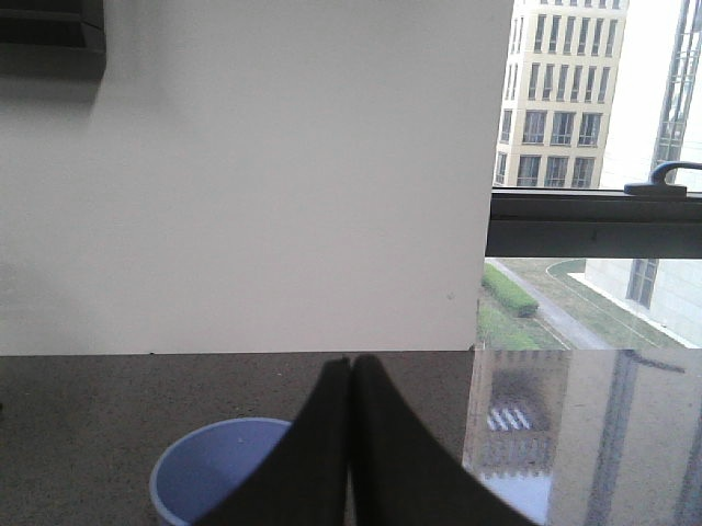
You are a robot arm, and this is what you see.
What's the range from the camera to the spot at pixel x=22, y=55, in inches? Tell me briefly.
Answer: 19.8 inches.
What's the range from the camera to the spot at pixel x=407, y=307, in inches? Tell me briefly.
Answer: 24.2 inches.
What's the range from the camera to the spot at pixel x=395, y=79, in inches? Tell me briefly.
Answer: 21.5 inches.
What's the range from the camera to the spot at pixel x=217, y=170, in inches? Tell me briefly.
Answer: 22.0 inches.
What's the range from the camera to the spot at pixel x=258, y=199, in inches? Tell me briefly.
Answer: 22.6 inches.
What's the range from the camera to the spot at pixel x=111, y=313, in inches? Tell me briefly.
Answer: 22.8 inches.
